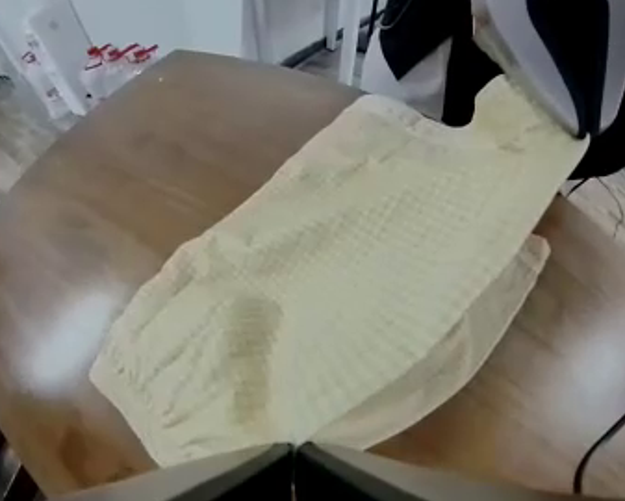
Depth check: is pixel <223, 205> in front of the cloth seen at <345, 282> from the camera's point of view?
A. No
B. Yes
A

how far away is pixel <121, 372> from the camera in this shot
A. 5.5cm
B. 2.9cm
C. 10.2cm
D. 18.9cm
D

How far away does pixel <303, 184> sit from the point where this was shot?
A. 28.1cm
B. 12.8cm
A

